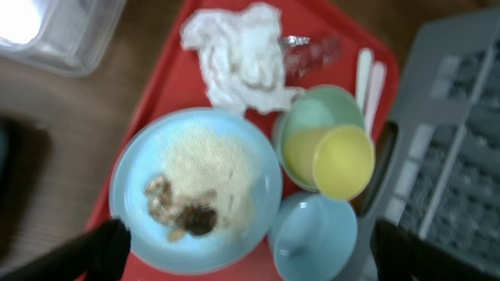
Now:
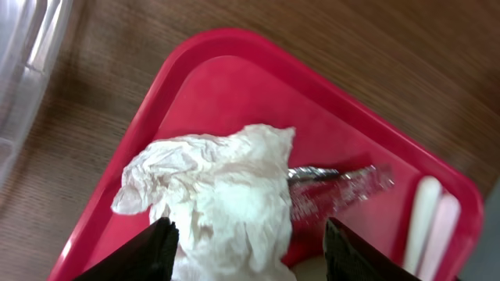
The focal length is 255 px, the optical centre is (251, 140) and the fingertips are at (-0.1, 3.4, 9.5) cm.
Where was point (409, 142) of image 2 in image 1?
[351, 21]
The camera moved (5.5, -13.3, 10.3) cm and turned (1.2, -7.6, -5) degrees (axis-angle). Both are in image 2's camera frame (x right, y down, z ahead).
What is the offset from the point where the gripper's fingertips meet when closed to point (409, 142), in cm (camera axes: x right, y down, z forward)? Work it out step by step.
In image 1: (351, 21)
Lens distortion: small
With the camera's turn undone = (351, 21) rotated by (-1.2, 7.6, 5) degrees = (402, 31)
Disparity in y = 31 - 142 = -111 px
Pixels from centre = 31 - 140 = -109 px
Depth = (focal length × move down - pixels from centre × move ahead) / disparity = (255 × (-13.3) - (-109) × 10.3) / (-111) = (-3391.5 - (-1122.7)) / (-111) = -2268.8 / (-111) = 20.4 cm
Right of the camera ≈ 12.8 cm
Down from the camera ≈ 0.1 cm
From the fingertips = (right, down, depth) - fingertips = (12.8, 0.1, 20.4) - (-0.1, 3.4, 9.5) = (12.9, -3.3, 10.9) cm
Between the fingers? no
